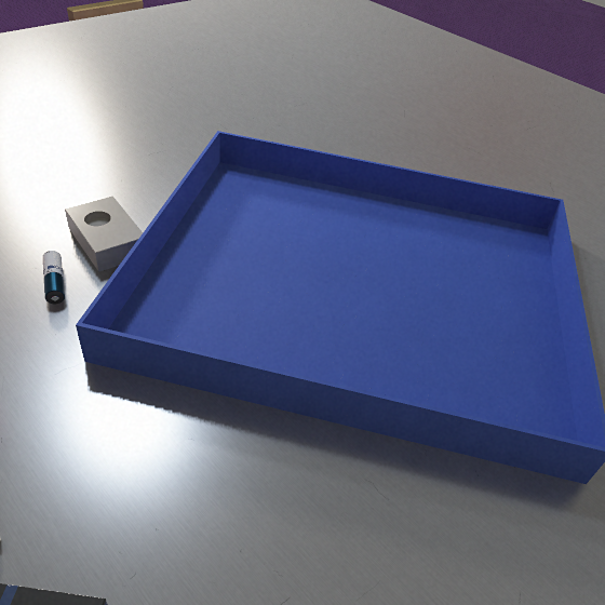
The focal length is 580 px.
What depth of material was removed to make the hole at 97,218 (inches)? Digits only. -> 0.3
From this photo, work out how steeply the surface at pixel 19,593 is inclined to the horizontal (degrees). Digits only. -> 1
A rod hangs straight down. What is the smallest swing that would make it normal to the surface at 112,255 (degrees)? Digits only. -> 90
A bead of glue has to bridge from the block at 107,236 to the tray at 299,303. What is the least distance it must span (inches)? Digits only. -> 0.2
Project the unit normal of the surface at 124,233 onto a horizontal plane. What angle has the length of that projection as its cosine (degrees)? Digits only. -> 90
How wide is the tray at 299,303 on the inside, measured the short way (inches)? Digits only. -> 11.2
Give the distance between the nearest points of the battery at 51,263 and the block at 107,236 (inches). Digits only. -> 0.8
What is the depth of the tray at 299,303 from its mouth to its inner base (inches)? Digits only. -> 1.3
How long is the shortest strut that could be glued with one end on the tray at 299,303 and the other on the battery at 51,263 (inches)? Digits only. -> 1.6
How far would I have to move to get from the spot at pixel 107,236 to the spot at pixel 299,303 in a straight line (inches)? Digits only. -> 6.7
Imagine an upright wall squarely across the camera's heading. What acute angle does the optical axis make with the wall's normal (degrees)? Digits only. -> 43
